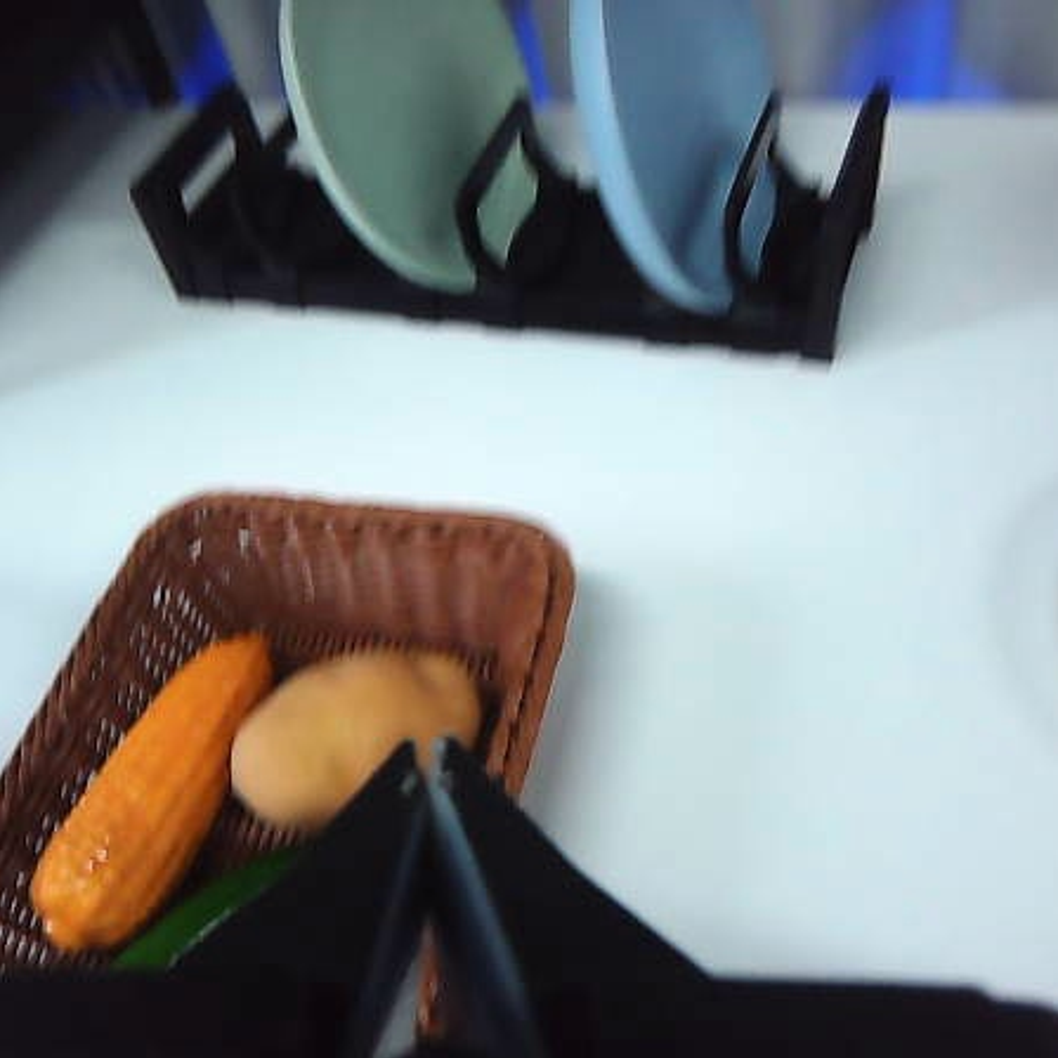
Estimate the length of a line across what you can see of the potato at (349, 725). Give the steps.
True size ~ 9.5 cm
Opposite edges: (232, 791), (463, 663)
Apparent size = sqrt((463 - 232)**2 + (791 - 663)**2) = 264 px
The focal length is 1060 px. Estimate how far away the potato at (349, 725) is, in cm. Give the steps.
Distance = focal length * true size / apparent size = 1060 * 9.5 / 264 = 38.1 cm
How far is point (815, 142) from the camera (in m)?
0.659
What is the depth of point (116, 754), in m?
0.400
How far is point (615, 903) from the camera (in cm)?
8.9
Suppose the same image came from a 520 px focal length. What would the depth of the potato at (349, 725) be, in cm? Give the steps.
Distance = focal length * true size / apparent size = 520 * 9.5 / 264 = 18.7 cm
